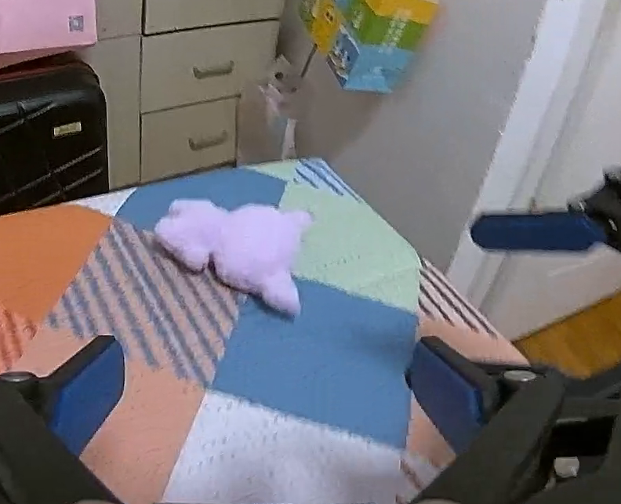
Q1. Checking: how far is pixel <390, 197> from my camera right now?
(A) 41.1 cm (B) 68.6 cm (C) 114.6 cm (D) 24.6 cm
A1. C

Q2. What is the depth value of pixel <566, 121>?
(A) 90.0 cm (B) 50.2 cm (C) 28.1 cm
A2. A

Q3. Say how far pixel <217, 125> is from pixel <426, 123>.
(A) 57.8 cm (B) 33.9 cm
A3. A

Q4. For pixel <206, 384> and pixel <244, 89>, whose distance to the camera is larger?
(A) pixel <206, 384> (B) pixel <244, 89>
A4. B

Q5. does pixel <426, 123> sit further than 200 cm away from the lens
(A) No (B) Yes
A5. A

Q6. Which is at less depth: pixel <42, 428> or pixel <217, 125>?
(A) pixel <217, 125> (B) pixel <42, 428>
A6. B

